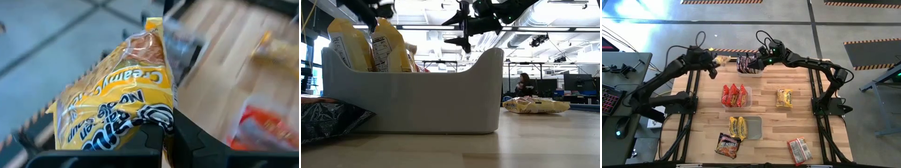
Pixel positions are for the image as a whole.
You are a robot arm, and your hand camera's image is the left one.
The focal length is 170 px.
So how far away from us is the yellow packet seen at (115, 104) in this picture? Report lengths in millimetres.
94 millimetres.

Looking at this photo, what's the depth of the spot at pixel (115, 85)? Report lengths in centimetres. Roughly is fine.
11 centimetres.

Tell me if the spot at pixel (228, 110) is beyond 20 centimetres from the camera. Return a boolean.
True

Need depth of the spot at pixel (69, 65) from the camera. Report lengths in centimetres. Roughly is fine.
153 centimetres.

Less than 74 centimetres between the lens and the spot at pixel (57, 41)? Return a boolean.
False

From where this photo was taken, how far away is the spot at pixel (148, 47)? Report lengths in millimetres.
122 millimetres.

